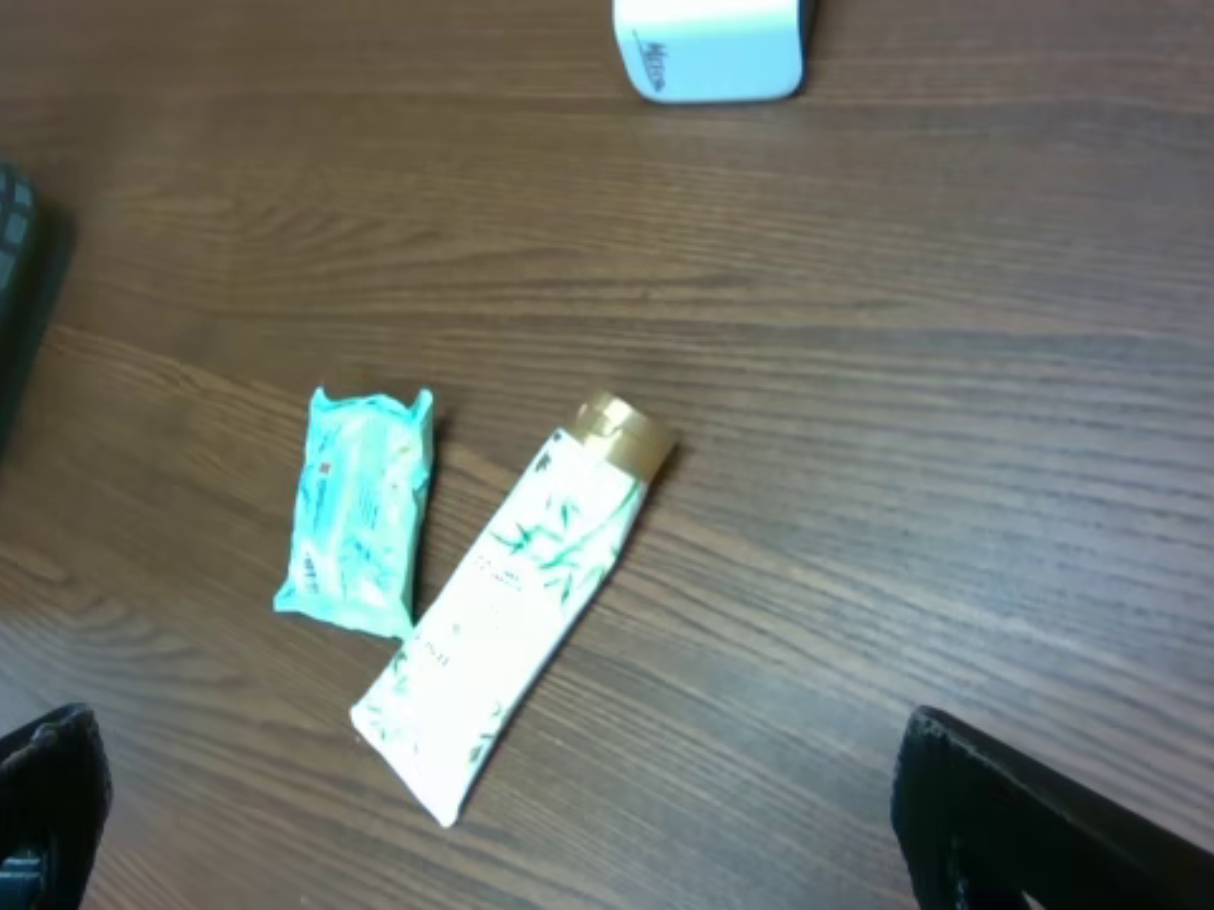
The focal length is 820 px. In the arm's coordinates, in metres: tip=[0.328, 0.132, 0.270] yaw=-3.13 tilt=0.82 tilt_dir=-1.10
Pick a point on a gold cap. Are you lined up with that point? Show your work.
Gold cap: at (618, 433)
Going straight down, the gripper lands at: (787, 714)
Error right in the picture ≈ -0.057 m
Error up in the picture ≈ 0.119 m
Picture right, in the arm's axes = (cos(yaw), sin(yaw)) = (cos(-3.13), sin(-3.13)) = (-1.000, -0.012)
Picture up, in the arm's axes = (-sin(yaw), cos(yaw)) = (0.012, -1.000)
Move = error right × picture right + error up × picture up = -0.057 × (-1.000, -0.012) + 0.119 × (0.012, -1.000) = (0.058, -0.118) m
Target = tip + move = (0.328, 0.132) + (0.058, -0.118) = (0.386, 0.014) m
Length of the move = √(0.058² + (-0.118)²) = 0.131 m
Lined up (within 0.02 m)? 0.131 ≥ 0.02, so no
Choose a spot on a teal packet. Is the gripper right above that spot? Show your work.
Teal packet: at (370, 443)
Going straight down, the gripper lands at: (787, 714)
Error right in the picture ≈ -0.194 m
Error up in the picture ≈ 0.134 m
Picture right, in the arm's axes = (cos(yaw), sin(yaw)) = (cos(-3.13), sin(-3.13)) = (-1.000, -0.012)
Picture up, in the arm's axes = (-sin(yaw), cos(yaw)) = (0.012, -1.000)
Move = error right × picture right + error up × picture up = -0.194 × (-1.000, -0.012) + 0.134 × (0.012, -1.000) = (0.196, -0.132) m
Target = tip + move = (0.328, 0.132) + (0.196, -0.132) = (0.524, 0.000) m
Length of the move = √(0.196² + (-0.132)²) = 0.236 m
Lined up (within 0.02 m)? 0.236 ≥ 0.02, so no
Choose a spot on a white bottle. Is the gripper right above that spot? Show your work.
White bottle: at (709, 49)
Going straight down, the gripper lands at: (787, 714)
Error right in the picture ≈ -0.004 m
Error up in the picture ≈ 0.307 m
Picture right, in the arm's axes = (cos(yaw), sin(yaw)) = (cos(-3.13), sin(-3.13)) = (-1.000, -0.012)
Picture up, in the arm's axes = (-sin(yaw), cos(yaw)) = (0.012, -1.000)
Move = error right × picture right + error up × picture up = -0.004 × (-1.000, -0.012) + 0.307 × (0.012, -1.000) = (0.008, -0.307) m
Target = tip + move = (0.328, 0.132) + (0.008, -0.307) = (0.336, -0.175) m
Length of the move = √(0.008² + (-0.307)²) = 0.307 m
Lined up (within 0.02 m)? 0.307 ≥ 0.02, so no
